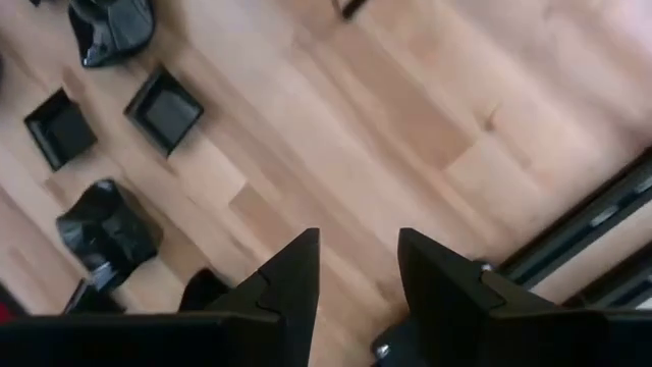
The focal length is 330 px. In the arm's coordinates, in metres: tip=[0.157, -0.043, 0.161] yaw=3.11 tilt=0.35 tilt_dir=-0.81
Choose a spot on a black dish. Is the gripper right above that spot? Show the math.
Black dish: at (57, 126)
Spot straight below the gripper: (399, 182)
Error right in the image ~ -0.340 m
Error up in the image ~ 0.050 m
Image right, in the arm's axes = (cos(yaw), sin(yaw)) = (cos(3.11), sin(3.11)) = (-1.000, 0.032)
Image up, in the arm's axes = (-sin(yaw), cos(yaw)) = (-0.032, -1.000)
Move = error right * image right + error up * image up = -0.340 * (-1.000, 0.032) + 0.050 * (-0.032, -1.000) = (0.338, -0.061) m
New position = tip + move = (0.157, -0.043) + (0.338, -0.061) = (0.495, -0.104) m
Distance to move = sqrt(0.338**2 + (-0.061)**2) = 0.343 m
Lined up (within 0.02 m)? 0.343 >= 0.02, so no
